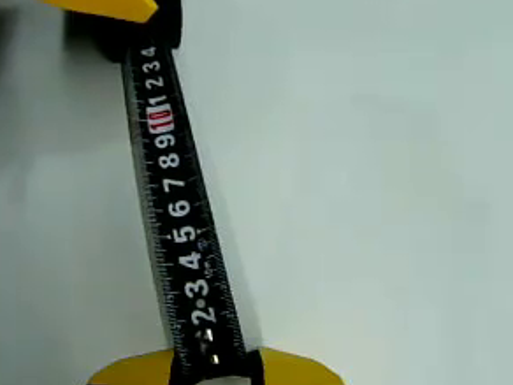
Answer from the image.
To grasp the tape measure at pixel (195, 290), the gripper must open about 0.9 in.
